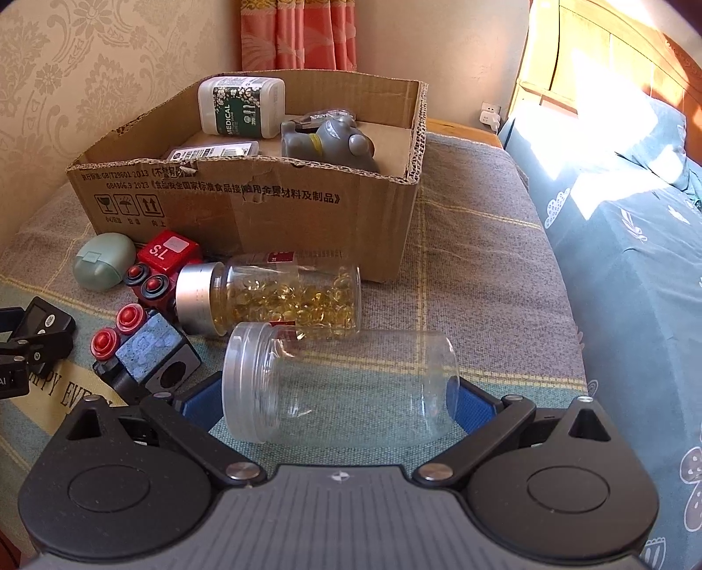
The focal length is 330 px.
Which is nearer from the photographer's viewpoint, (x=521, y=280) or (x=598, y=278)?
(x=521, y=280)

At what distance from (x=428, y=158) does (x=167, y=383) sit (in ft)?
1.020

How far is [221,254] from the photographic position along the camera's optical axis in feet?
0.676

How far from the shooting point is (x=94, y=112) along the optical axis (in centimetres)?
31.7

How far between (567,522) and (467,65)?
4.878 ft

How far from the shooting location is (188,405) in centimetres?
9.5

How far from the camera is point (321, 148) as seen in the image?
0.724ft

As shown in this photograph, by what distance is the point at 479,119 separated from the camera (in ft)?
3.934

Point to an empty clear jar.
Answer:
(340,386)

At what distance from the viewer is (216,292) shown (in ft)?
0.491

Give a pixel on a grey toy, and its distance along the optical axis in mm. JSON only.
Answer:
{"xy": [329, 143], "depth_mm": 217}

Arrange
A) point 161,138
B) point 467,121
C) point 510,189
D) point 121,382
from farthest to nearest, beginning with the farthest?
1. point 467,121
2. point 510,189
3. point 161,138
4. point 121,382

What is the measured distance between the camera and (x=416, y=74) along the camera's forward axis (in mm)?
1092

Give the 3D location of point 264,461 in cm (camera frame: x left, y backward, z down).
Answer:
(3.6, -13.8, 7.6)

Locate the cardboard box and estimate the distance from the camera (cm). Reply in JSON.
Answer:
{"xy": [263, 211], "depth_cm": 17.0}

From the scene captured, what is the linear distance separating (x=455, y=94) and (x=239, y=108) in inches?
49.46

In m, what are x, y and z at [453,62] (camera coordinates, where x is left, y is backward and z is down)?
(-0.462, -1.017, -0.979)

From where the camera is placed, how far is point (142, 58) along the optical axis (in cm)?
36.2

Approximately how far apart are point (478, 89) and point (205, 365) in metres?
1.471

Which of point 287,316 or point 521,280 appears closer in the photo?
point 287,316
